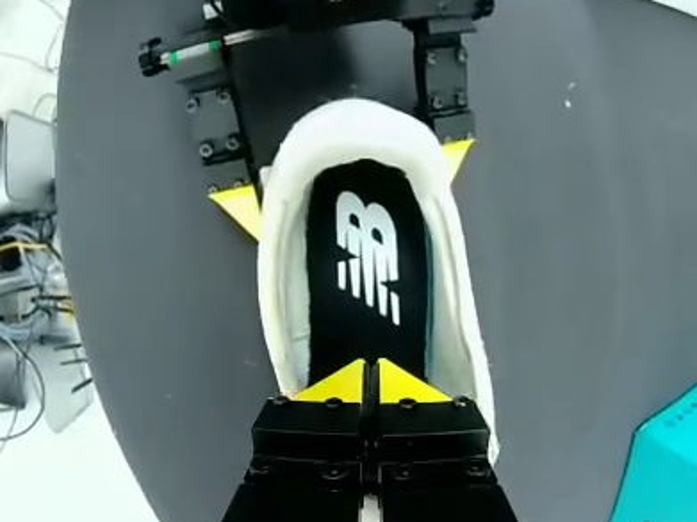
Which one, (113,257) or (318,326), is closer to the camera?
(318,326)

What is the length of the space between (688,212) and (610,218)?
4.58 inches

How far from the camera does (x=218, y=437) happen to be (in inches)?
8.45

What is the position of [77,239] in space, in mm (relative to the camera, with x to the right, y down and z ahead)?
(-172, -9, 194)

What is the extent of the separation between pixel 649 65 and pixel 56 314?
122.1 centimetres

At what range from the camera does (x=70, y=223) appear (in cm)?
19.3

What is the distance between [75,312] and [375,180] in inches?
8.16

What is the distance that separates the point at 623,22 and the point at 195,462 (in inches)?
18.91

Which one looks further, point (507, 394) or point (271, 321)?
point (507, 394)

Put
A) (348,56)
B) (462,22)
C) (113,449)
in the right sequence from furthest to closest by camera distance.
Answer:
(113,449), (348,56), (462,22)

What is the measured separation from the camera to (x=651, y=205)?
228 mm

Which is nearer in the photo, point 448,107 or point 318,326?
point 448,107

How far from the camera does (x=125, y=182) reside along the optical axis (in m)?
0.194

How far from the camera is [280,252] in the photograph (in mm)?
126

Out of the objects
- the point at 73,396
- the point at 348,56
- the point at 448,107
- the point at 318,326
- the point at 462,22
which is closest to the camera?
the point at 462,22

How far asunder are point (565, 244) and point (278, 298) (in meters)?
0.193

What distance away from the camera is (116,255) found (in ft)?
0.649

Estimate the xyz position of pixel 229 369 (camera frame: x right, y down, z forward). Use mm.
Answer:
(-71, 65, 210)

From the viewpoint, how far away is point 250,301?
20.7cm

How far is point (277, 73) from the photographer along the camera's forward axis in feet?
0.640

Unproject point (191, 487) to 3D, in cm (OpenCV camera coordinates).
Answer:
(-11.3, 16.3, 21.7)

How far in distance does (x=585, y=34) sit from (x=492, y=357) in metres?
0.252

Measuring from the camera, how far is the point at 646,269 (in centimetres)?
23.3
